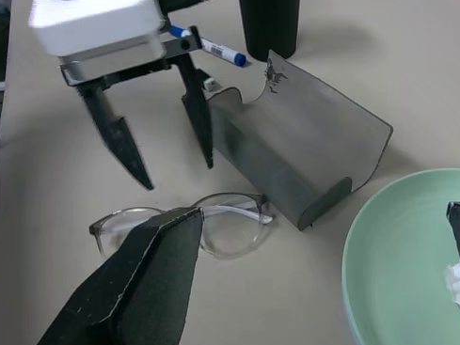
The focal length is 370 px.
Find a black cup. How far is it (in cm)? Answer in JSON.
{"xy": [270, 1], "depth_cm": 34.8}
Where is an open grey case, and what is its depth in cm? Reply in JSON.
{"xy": [293, 155], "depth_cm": 31.8}
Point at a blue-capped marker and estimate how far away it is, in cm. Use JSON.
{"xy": [213, 48], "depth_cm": 41.4}
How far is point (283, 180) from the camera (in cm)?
27.7
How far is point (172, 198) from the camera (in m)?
0.298
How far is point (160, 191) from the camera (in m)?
0.303
